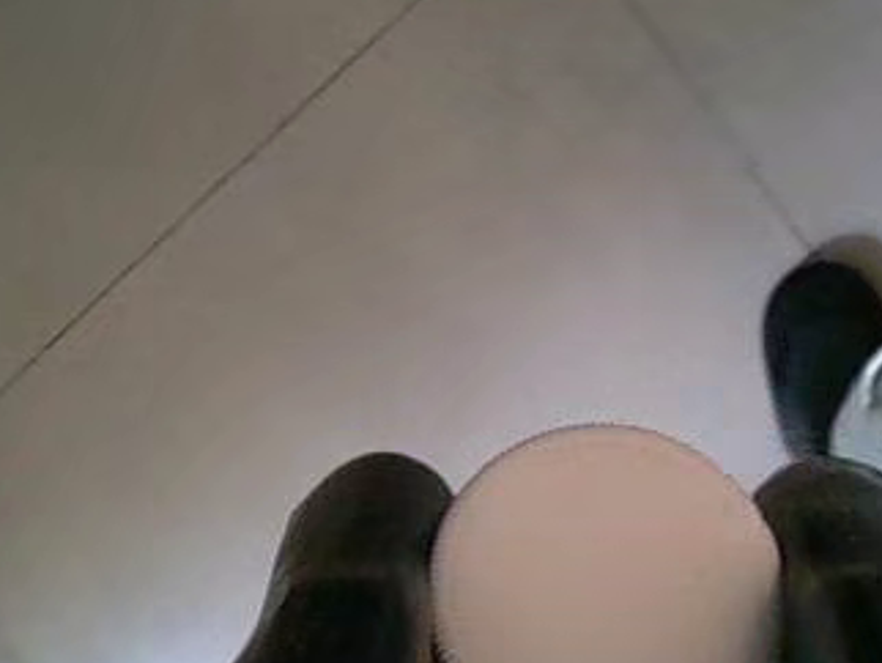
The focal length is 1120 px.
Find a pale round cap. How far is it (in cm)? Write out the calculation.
Location: (603, 568)
Endpoints: (436, 609), (776, 609)
Span in pixels = 776 - 436 = 340 px
Actual span ≈ 2.5 cm
Depth = focal length × actual span / span in pixels = 1120 × 2.5 / 340 = 8.2 cm
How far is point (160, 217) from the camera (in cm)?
66.1
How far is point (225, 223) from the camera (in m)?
0.654
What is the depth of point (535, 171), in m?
0.618
